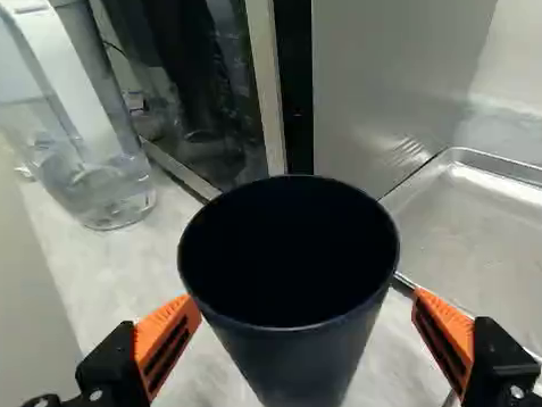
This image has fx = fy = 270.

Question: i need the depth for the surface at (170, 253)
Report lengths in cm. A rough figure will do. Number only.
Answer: 35

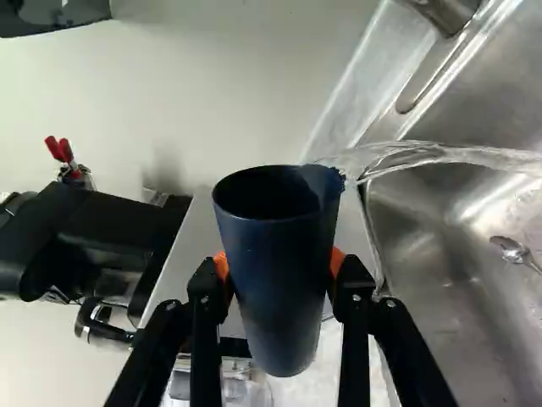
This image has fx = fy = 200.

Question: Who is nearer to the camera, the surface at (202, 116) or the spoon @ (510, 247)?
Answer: spoon @ (510, 247)

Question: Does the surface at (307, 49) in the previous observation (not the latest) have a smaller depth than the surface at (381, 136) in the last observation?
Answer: Yes.

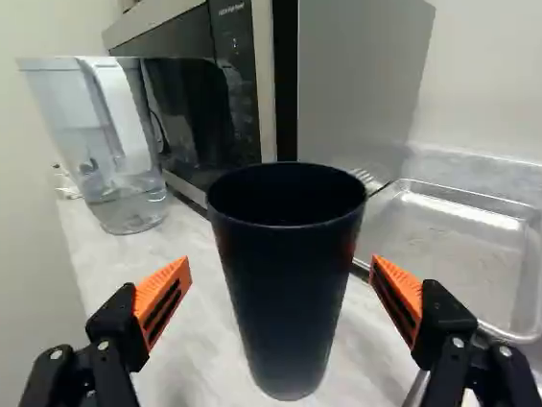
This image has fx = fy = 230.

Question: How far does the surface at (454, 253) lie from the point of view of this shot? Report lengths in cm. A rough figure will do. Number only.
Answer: 31

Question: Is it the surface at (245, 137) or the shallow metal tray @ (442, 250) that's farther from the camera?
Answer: shallow metal tray @ (442, 250)

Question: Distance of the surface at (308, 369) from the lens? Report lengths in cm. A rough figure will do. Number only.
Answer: 15

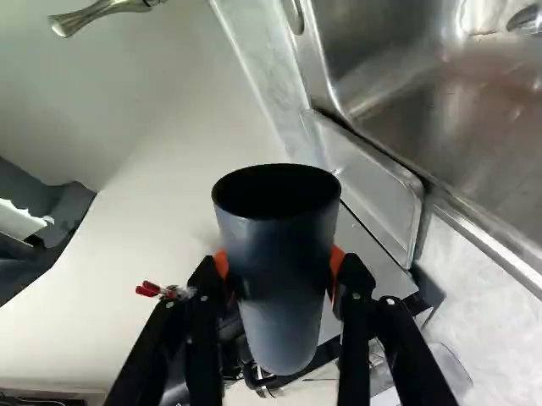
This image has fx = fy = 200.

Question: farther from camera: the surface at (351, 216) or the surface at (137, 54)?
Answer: surface at (351, 216)

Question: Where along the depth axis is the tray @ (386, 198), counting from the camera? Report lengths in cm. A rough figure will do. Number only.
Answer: 35

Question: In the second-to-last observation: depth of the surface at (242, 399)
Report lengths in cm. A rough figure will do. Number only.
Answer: 18

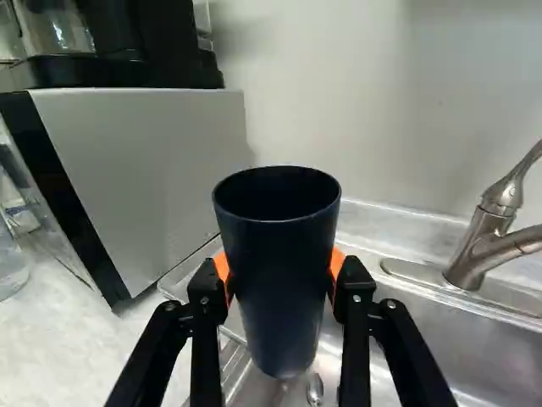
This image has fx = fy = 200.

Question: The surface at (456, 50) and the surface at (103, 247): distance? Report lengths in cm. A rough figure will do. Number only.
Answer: 61

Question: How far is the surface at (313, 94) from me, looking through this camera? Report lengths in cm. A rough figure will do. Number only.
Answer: 44

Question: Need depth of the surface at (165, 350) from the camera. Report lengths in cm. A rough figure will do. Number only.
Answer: 11

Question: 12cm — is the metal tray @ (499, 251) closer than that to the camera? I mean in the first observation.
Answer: No.

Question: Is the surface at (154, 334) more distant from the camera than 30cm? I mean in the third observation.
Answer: No.

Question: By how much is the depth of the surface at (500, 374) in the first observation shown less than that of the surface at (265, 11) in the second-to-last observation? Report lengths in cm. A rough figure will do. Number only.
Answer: 25

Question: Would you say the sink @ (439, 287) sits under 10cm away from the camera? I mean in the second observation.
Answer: No.

